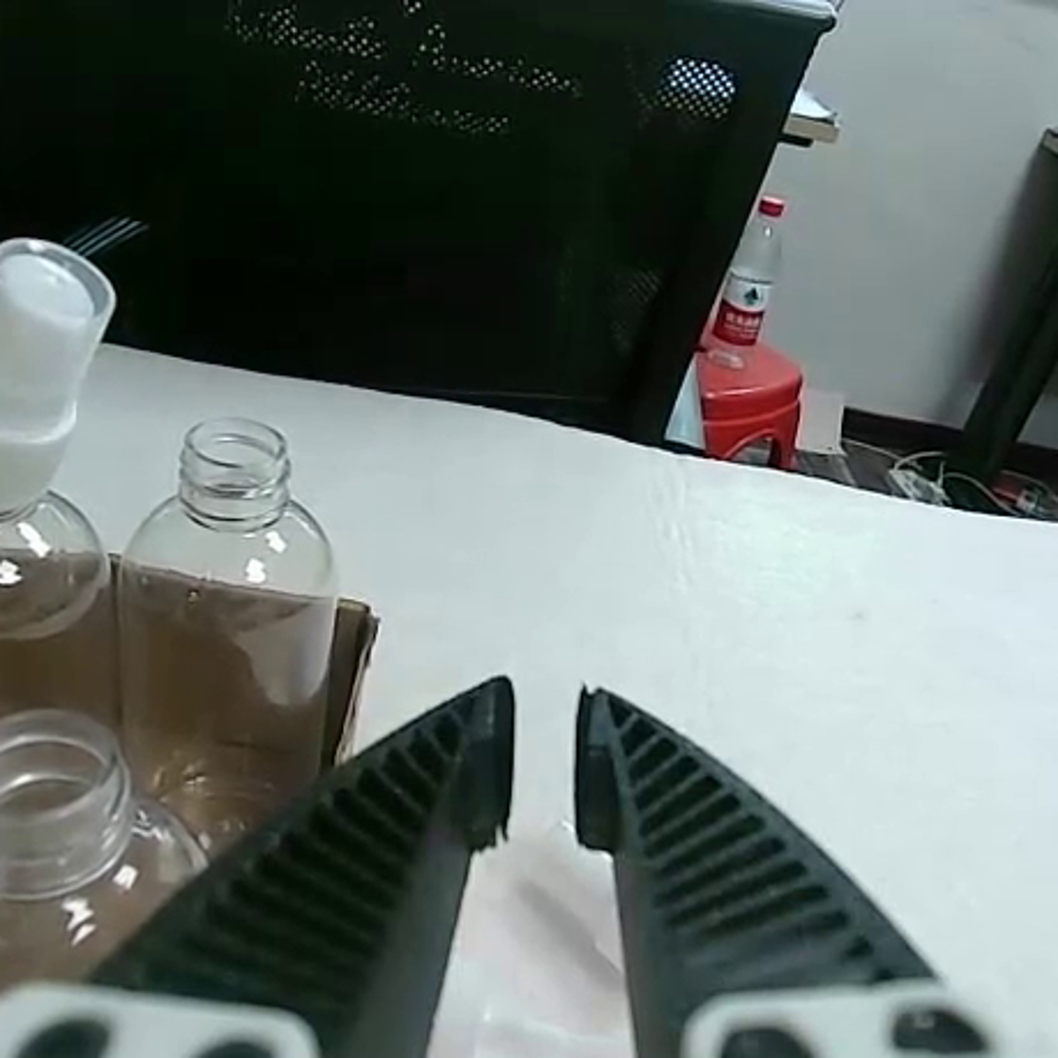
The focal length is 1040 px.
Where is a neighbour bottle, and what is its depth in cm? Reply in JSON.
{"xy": [236, 609], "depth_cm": 20.9}
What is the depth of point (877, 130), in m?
2.067
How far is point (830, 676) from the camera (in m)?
0.374
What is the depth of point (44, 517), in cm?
18.7
